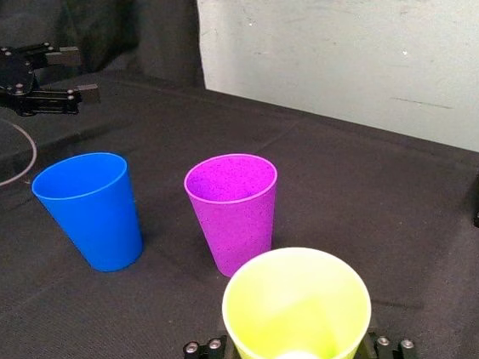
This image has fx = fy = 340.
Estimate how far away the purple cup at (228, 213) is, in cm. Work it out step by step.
Actual span ≈ 5.5 cm
Edge pixels: (200, 225), (275, 194)
Apparent span = √((275 - 200)² + (225 - 194)²) = 81 px
Depth = focal length × actual span / apparent span = 340 × 5.5 / 81 = 23.1 cm
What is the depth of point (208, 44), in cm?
95.5
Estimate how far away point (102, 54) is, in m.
0.788
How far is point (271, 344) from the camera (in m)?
0.184
